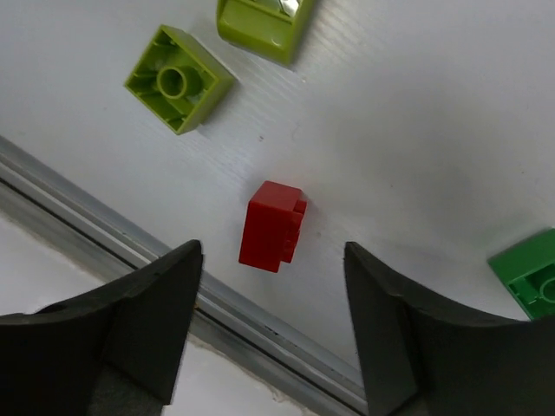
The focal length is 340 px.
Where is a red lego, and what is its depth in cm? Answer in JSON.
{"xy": [276, 208], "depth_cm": 14.4}
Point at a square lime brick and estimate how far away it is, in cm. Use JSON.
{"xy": [269, 28], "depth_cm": 12.9}
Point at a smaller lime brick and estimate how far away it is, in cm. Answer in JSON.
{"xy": [178, 80], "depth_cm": 14.9}
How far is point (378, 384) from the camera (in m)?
0.093
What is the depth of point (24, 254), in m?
0.218
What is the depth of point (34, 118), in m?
0.185
